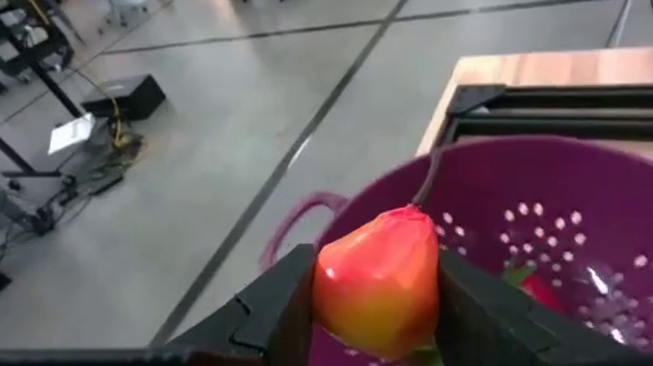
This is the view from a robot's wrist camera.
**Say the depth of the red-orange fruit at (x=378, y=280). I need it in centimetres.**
8.9 cm

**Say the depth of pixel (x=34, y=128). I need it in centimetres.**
325.4 cm

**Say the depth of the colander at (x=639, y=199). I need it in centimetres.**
15.0 cm

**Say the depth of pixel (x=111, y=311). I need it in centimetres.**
171.6 cm

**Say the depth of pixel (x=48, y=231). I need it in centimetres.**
231.4 cm

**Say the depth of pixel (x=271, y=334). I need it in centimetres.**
6.2 cm

